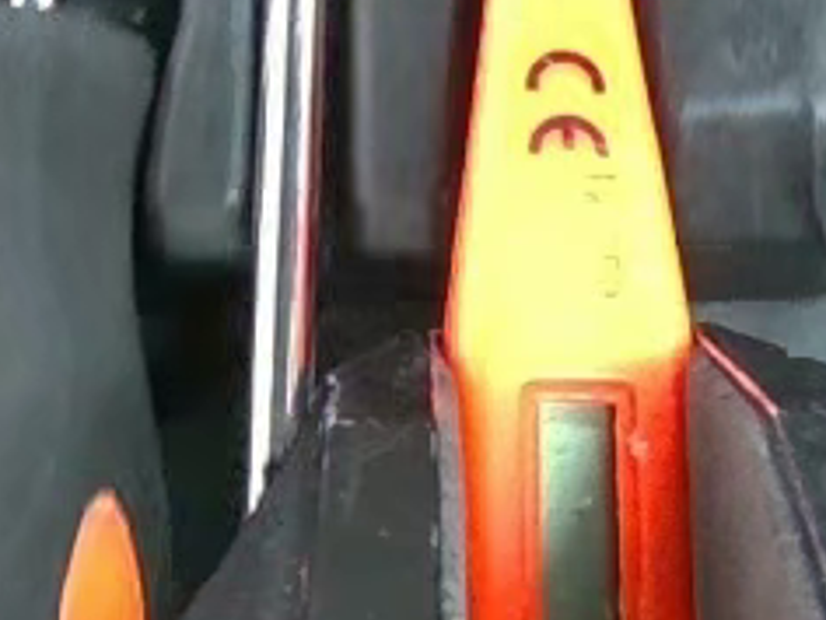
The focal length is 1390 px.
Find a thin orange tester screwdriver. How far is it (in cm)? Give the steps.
Position in the image: (572, 474)
Endpoints: (449, 327), (690, 320)
Size in the image = √((690 − 449)² + (327 − 320)²) = 241 px
Real size ≈ 1.6 cm
Depth = focal length × real size / size in the image = 1390 × 1.6 / 241 = 9.2 cm
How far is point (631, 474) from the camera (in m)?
0.09
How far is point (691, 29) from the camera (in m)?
0.10
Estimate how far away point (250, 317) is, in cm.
10.4
